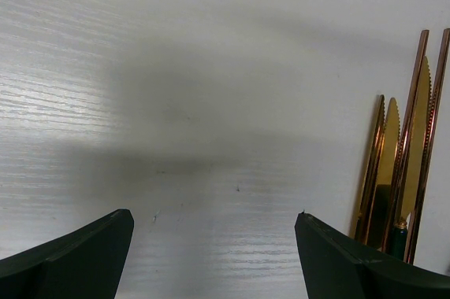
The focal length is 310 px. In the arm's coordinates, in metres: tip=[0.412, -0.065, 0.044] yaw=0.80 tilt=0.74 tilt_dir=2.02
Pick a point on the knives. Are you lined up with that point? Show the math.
Knives: at (413, 169)
Spot straight below the gripper: (197, 202)
Error right in the picture ≈ 0.154 m
Error up in the picture ≈ 0.015 m
Picture right, in the arm's axes = (cos(yaw), sin(yaw)) = (cos(0.80), sin(0.80)) = (0.697, 0.717)
Picture up, in the arm's axes = (-sin(yaw), cos(yaw)) = (-0.717, 0.697)
Move = error right × picture right + error up × picture up = 0.154 × (0.697, 0.717) + 0.015 × (-0.717, 0.697) = (0.097, 0.121) m
New position = tip + move = (0.412, -0.065) + (0.097, 0.121) = (0.509, 0.056) m
Distance to move = √(0.097² + 0.121²) = 0.155 m
Lined up (within 0.02 m)? 0.155 ≥ 0.02, so no
